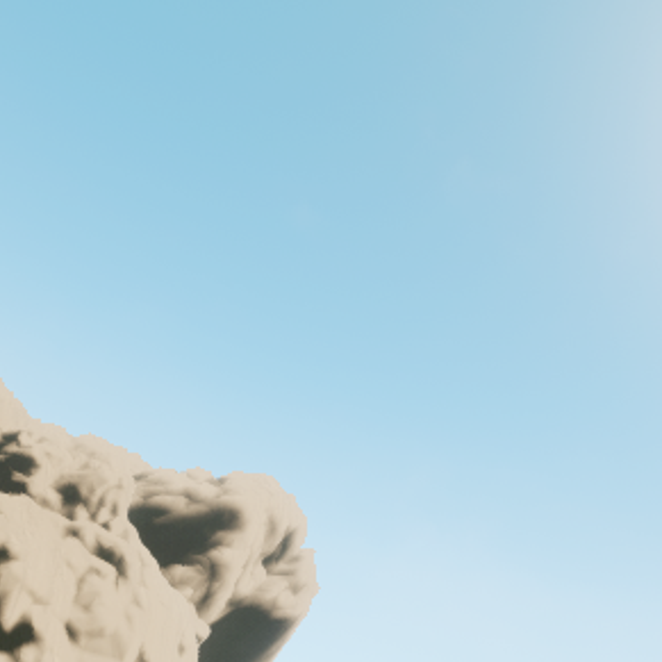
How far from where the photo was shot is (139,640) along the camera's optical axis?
57.9 metres

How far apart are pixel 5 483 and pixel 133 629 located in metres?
18.0

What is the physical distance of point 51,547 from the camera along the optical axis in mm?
61084

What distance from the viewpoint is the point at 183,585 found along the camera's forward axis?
7841 centimetres

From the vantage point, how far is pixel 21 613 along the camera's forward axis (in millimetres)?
54821

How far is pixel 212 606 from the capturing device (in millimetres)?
82681

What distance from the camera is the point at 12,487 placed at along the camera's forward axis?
67279 mm

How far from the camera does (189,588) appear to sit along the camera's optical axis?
7856 cm

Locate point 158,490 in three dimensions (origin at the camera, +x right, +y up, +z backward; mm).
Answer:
(-17180, -15630, -84834)

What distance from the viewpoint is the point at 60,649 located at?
54.3 meters

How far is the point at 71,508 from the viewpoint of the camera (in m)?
68.1

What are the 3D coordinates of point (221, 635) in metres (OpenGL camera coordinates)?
(-10.54, -31.81, -88.61)

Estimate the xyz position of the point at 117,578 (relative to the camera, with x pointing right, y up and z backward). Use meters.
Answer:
(-15.29, -17.81, -62.25)
